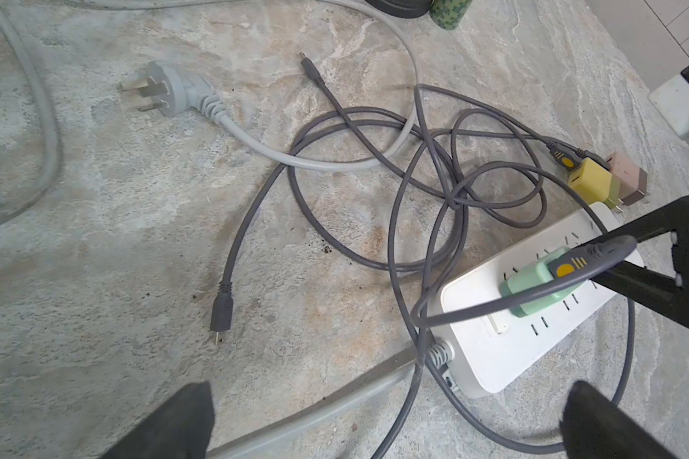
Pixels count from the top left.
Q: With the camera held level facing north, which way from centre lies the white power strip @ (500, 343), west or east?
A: east
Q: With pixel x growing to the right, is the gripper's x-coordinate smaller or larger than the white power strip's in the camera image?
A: smaller
